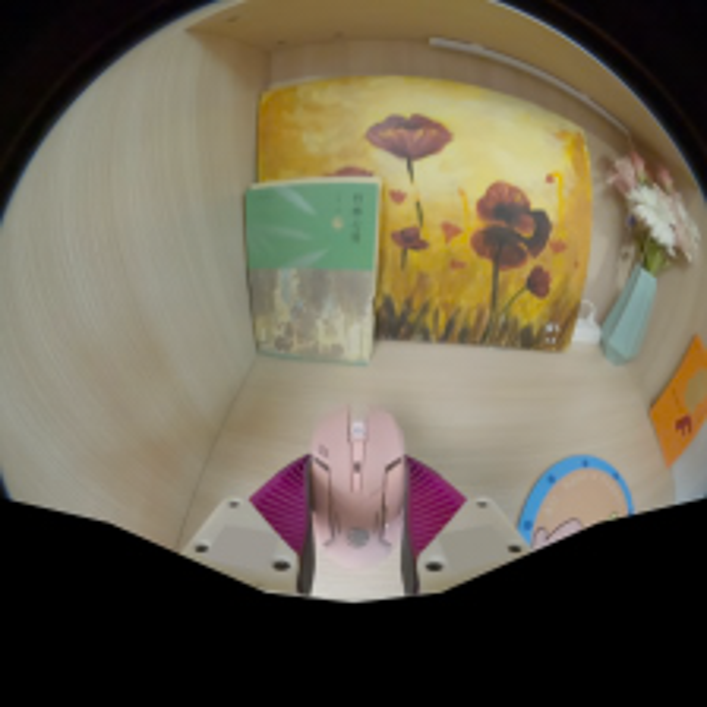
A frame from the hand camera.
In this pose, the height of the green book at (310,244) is 0.228 m.
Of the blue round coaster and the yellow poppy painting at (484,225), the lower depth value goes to the blue round coaster.
